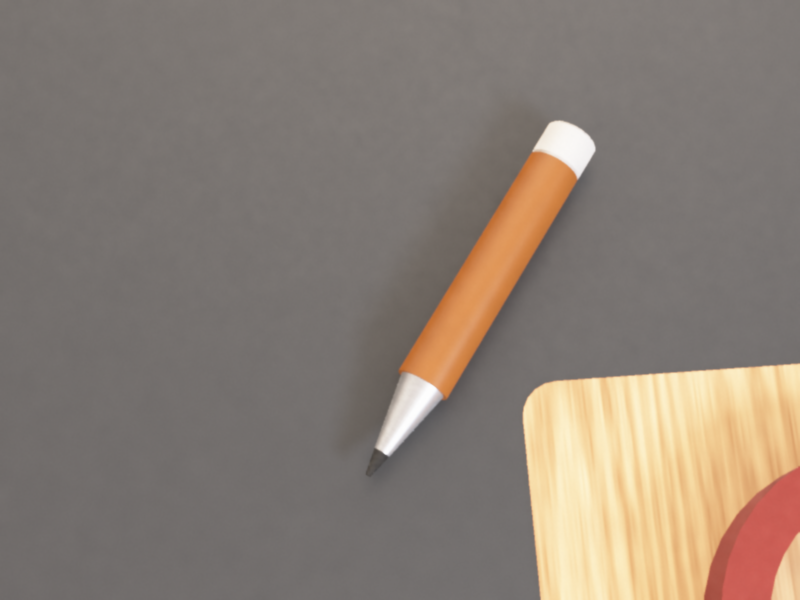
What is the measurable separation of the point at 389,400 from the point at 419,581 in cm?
5.7

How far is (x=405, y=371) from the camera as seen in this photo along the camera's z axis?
0.419m

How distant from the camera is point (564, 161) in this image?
0.435m

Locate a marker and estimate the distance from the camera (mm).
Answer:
(484, 282), 423 mm

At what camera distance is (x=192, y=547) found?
41.7 cm

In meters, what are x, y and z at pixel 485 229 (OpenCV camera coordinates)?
(0.027, -0.022, 0.434)

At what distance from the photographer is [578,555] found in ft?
1.367

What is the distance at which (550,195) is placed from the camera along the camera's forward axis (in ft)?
1.417

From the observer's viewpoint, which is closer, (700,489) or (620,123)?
(700,489)

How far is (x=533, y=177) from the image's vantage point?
17.04 inches

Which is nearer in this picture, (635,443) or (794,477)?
(794,477)

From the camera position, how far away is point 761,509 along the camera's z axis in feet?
1.302

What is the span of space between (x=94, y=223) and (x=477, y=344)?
13.2 centimetres

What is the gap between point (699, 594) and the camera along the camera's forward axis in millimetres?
414

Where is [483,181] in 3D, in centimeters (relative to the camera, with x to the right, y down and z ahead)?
(2.8, -3.9, 45.0)

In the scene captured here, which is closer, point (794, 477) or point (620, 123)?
point (794, 477)

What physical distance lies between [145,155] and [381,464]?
0.132 meters

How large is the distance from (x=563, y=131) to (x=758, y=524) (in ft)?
0.448
